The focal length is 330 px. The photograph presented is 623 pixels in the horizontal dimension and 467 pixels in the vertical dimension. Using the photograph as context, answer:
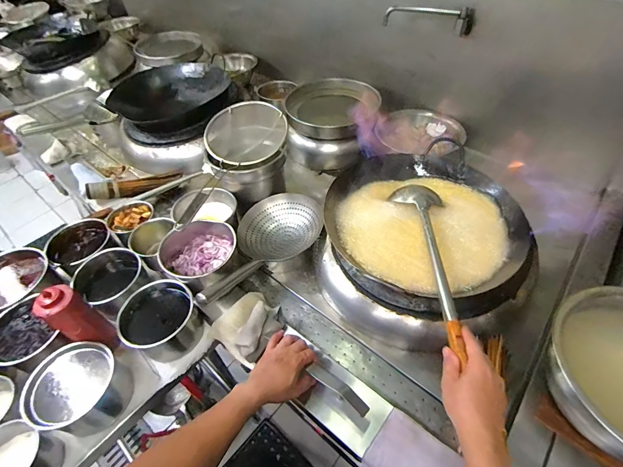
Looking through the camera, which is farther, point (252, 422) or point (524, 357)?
point (252, 422)

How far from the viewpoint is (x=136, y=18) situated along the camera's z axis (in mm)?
2096

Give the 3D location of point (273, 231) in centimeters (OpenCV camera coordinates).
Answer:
(-11.2, -0.6, 95.7)

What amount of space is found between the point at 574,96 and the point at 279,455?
5.353 ft

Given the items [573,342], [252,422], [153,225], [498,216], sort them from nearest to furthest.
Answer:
[573,342], [498,216], [153,225], [252,422]

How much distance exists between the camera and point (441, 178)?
89.2 cm

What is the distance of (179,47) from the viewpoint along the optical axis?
1.688 meters

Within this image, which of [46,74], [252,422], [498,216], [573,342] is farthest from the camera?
[46,74]

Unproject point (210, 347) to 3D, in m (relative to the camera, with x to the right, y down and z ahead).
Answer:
(-0.234, 0.264, 0.762)

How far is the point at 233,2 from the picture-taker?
161.5 centimetres

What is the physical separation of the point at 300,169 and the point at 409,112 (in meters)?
0.440

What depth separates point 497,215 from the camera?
0.788 m

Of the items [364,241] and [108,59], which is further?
[108,59]

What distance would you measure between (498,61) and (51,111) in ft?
6.365

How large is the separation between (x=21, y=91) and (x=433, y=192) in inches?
83.74

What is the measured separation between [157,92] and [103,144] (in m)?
0.333

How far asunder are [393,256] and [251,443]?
1095mm

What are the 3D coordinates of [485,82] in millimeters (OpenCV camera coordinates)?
(611, -531, 1155)

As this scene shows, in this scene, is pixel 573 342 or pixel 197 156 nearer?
pixel 573 342

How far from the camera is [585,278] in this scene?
31.39 inches

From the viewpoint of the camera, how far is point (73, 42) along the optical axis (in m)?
1.635

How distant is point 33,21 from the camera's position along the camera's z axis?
188.2cm

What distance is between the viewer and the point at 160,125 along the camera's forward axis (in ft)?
3.904
